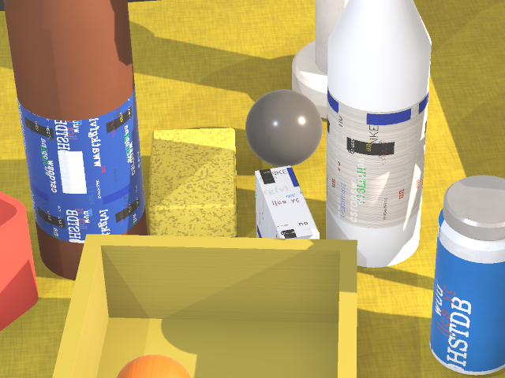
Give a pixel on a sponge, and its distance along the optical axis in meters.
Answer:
(192,183), 1.177 meters

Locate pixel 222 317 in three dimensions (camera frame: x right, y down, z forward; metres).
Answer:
(-0.022, 0.098, 1.100)

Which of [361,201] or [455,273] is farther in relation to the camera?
[361,201]

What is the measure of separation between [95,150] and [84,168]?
0.018 m

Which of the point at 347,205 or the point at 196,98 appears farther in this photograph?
the point at 196,98

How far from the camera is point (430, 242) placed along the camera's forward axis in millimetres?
1173

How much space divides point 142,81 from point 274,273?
364mm

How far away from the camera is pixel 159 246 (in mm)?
1061

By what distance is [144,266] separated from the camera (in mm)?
1073

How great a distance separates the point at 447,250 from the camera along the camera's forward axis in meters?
0.993

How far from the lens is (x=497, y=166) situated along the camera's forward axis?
1.253 m

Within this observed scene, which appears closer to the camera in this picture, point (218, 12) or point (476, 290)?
point (476, 290)

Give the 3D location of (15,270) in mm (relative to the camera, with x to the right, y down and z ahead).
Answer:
(-178, 61, 1089)

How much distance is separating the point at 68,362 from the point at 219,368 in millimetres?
138

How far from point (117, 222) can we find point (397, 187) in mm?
217

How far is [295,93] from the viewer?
1235mm

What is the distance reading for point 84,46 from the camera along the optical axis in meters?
1.015

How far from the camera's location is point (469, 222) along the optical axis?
968mm
